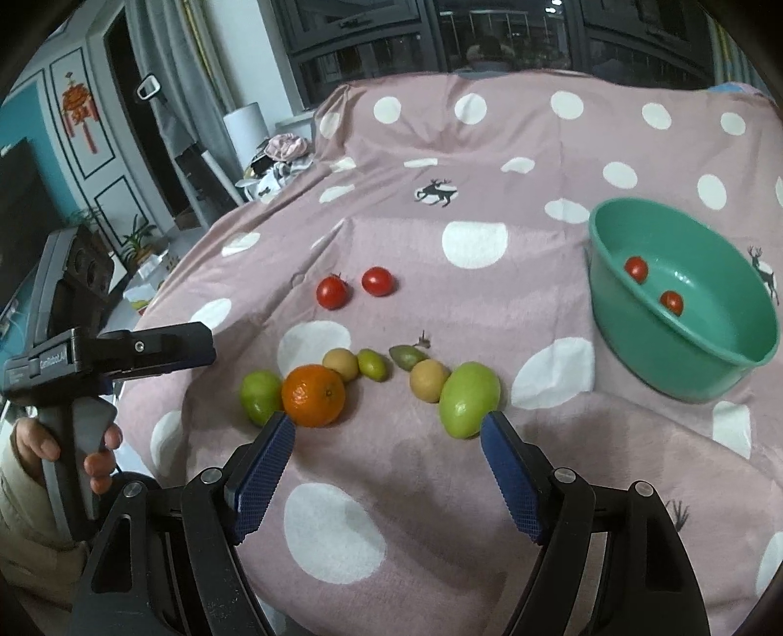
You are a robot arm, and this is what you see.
Prompt: After a quarter turn clockwise of the image, which of the green fruit @ (471, 389) or the glossy red tomato @ (376, 281) lies closer to the left edge?
Response: The green fruit

Prompt: Trimming the image from the bottom edge upward, which of the orange fruit @ (313, 389) or the glossy red tomato @ (376, 281) stays visible longer?
Response: The glossy red tomato

Prompt: In a swap of the orange fruit @ (313, 389) and the green fruit @ (471, 389), is the green fruit @ (471, 389)'s trip across the image toward the right or left?
Response: Left

